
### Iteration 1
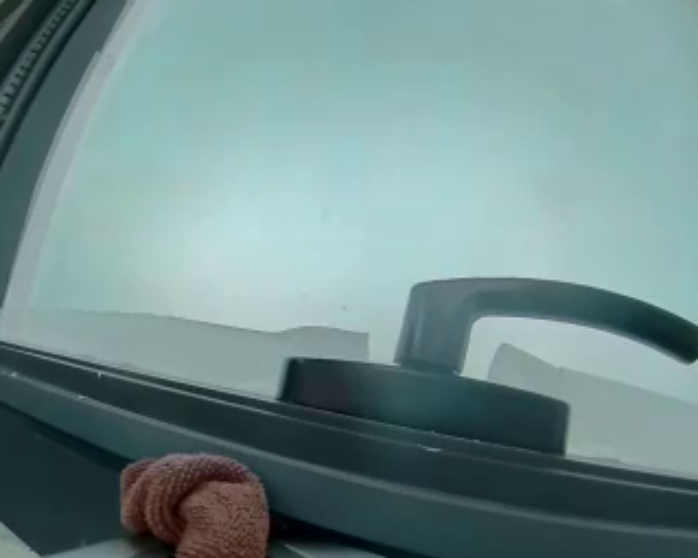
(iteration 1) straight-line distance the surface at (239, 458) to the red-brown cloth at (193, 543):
35mm.

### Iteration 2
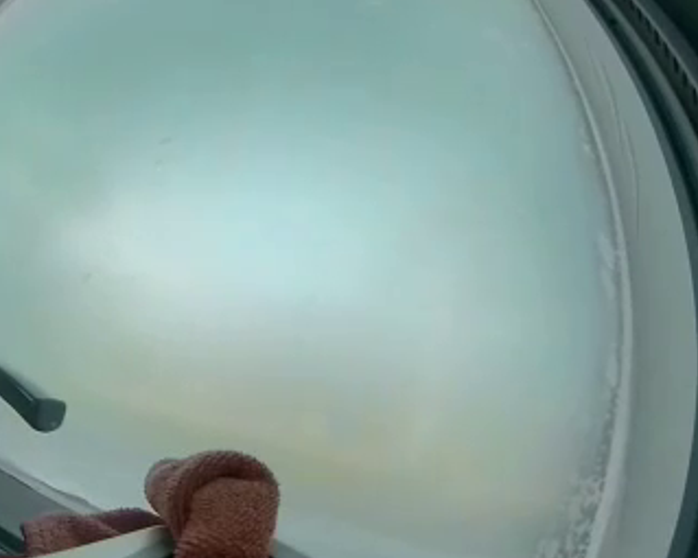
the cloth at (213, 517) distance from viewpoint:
65mm.
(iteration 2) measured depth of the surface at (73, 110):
197mm.
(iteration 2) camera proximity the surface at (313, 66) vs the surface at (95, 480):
The surface at (95, 480).
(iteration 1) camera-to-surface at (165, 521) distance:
62mm.
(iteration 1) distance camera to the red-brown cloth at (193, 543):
58mm.
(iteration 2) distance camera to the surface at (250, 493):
76mm.
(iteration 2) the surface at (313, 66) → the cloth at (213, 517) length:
258mm.
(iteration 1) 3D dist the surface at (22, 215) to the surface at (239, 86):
258mm.
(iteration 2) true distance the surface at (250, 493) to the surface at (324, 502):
61mm.
